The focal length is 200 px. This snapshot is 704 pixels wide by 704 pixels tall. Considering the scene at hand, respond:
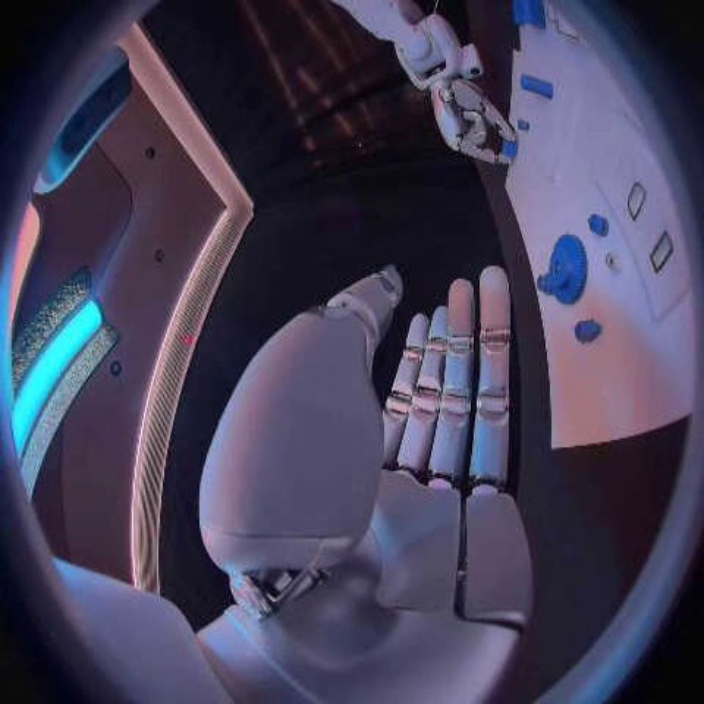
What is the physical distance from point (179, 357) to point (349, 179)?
146.2cm

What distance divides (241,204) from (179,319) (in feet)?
3.34

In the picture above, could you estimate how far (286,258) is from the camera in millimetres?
1063

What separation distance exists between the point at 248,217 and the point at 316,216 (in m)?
0.94

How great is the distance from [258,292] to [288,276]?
0.21m

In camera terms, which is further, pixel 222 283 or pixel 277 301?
pixel 222 283

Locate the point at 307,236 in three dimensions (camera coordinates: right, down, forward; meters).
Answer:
(-0.274, -0.530, 1.062)

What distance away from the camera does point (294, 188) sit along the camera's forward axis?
136.2 centimetres

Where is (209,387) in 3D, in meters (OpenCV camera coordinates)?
(-0.840, 0.170, 0.957)

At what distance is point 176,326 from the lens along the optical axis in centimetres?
100.9

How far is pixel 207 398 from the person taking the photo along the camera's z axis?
93.7cm

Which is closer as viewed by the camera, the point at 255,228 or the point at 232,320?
the point at 232,320

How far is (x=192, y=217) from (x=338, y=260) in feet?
4.08

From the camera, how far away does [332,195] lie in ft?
3.69

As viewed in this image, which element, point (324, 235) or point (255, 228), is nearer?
point (324, 235)

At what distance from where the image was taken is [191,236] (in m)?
1.09

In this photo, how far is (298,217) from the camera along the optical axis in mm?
1181

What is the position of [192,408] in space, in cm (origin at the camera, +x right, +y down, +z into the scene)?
(-99.0, 28.2, 95.6)

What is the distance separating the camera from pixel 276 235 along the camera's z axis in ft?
3.96

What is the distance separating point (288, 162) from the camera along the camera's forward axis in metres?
1.24

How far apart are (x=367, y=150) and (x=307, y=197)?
19.41 inches
